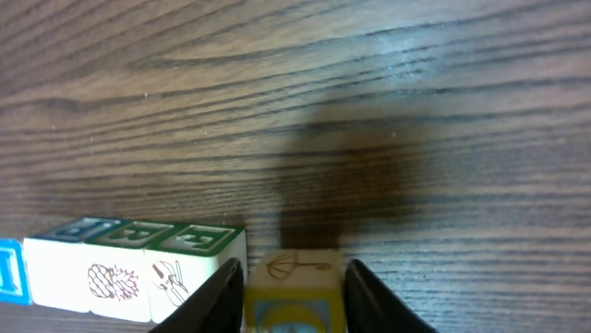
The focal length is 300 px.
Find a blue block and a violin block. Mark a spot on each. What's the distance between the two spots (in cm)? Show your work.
Blue block: pixel (15, 294), depth ≈ 13.2 cm
Violin block: pixel (294, 286), depth ≈ 8.4 cm
Gap in the image plane ≈ 12.6 cm
Depth gap = 13.2 - 8.4 = 4.8 cm
Total distance = √(gap in the image plane² + depth gap²) = √(12.6² + 4.8²) = 13.5 cm
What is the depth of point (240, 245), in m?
0.127
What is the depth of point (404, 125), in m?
0.110
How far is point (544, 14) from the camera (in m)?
0.095
